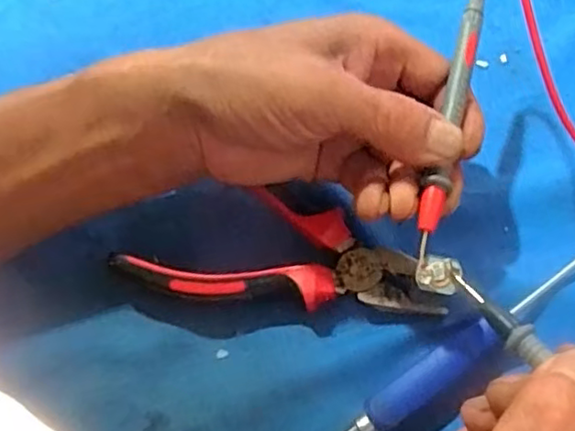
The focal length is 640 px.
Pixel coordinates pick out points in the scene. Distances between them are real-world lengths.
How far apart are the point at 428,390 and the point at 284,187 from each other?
0.13 metres

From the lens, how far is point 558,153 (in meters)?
0.32

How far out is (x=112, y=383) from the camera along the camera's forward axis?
1.071ft

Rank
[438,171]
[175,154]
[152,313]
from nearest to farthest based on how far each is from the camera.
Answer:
[438,171]
[175,154]
[152,313]

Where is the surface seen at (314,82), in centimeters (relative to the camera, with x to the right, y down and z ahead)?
(1.2, -5.1, 25.5)

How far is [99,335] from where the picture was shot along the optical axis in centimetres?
33.6

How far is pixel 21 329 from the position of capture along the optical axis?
1.132 ft

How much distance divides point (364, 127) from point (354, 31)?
0.159 ft

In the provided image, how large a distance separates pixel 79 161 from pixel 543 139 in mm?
223

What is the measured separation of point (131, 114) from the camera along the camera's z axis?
28.9 centimetres

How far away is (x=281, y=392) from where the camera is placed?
30.0 cm

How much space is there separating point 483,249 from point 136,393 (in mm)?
180

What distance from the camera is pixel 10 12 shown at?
1.398 feet

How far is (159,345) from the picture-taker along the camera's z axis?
1.076 feet

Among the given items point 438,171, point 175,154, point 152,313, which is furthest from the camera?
point 152,313

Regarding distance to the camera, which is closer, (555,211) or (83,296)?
(555,211)

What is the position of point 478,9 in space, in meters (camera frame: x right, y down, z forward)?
(0.089, -0.096, 0.290)

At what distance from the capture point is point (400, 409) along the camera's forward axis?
274mm

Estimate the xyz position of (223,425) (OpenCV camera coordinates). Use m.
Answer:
(-0.027, 0.095, 0.302)

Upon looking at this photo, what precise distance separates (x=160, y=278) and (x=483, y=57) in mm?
209

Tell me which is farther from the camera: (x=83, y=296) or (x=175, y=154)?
(x=83, y=296)

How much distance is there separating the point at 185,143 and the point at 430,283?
12.1 cm
